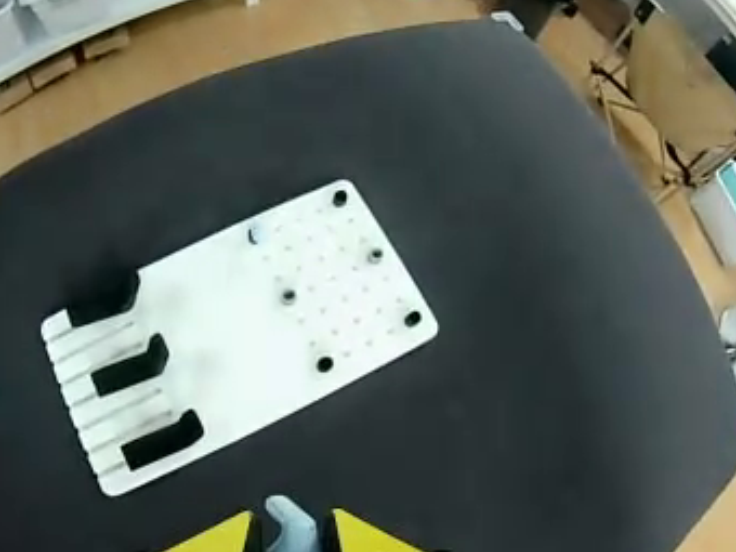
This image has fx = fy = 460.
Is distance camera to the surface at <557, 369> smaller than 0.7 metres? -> Yes.
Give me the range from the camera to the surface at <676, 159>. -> Depth: 130 centimetres.
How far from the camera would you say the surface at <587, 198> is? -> 47 centimetres.
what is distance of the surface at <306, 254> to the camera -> About 37 centimetres.
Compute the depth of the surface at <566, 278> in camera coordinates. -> 42 centimetres or so.
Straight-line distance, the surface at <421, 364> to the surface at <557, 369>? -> Looks like 13 centimetres.
